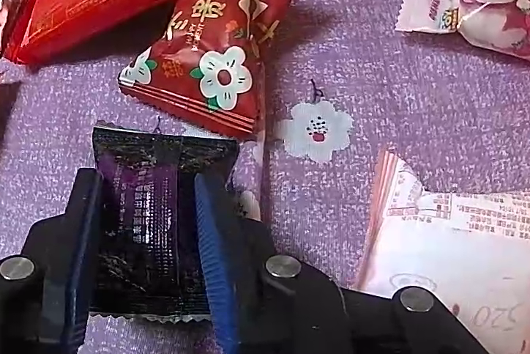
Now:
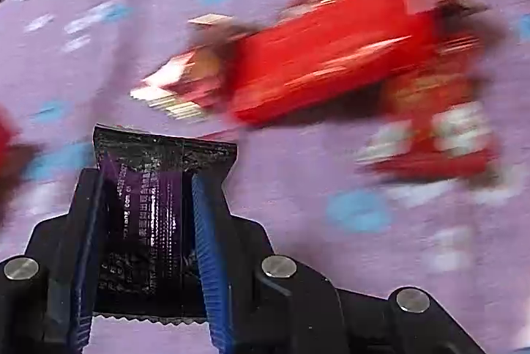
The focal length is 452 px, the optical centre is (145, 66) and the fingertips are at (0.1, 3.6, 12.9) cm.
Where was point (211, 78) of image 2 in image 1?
[2, 12]
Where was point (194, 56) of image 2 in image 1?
out of view
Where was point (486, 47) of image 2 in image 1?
out of view
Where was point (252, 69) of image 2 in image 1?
out of view
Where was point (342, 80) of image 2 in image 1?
[118, 6]
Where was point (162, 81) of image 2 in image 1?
out of view
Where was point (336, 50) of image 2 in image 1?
out of view
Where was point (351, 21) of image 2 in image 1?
out of view
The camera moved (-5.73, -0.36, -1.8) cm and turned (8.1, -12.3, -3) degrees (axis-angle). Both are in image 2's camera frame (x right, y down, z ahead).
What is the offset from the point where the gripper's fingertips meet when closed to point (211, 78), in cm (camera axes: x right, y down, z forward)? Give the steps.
In image 1: (2, 12)
Lens distortion: small
With the camera's turn undone = (2, 12) rotated by (-8.1, 12.3, 3) degrees = (105, 73)
Parallax in x = 105 - 211 = -106 px
Pixels from centre = 105 - 145 = -40 px
Depth = (focal length * move right - pixels from centre * move ahead) / parallax = (452 * (-5.73) - (-40) * (-1.8)) / (-106) = (-2589.96 - 72) / (-106) = -2661.96 / (-106) = 25.1 cm
Right of the camera = (x - centre x) * depth / focal length = (211 - 145) * 25.1 / 452 = 3.7 cm
Down from the camera = (y - centre y) * depth / focal length = (78 - 66) * 25.1 / 452 = 0.7 cm
Offset = (right, down, depth) - fingertips = (3.7, 0.7, 25.1) - (0.1, 3.6, 12.9) = (3.6, -2.9, 12.2) cm
Is that point where the fingertips would close? no
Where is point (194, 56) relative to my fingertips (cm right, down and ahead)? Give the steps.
In image 1: out of view, so can't triangulate
Estimated depth ≈ 25.3 cm
Right of the camera = (x - centre x) * depth / focal length = (194 - 145) * 25.3 / 452 = 2.7 cm
Down from the camera = (y - centre y) * depth / focal length = (56 - 66) * 25.3 / 452 = -0.6 cm
Offset = (right, down, depth) - fingertips = (2.7, -0.6, 25.3) - (0.1, 3.6, 12.9) = (2.6, -4.2, 12.4) cm
Is that point where the fingertips would close? no
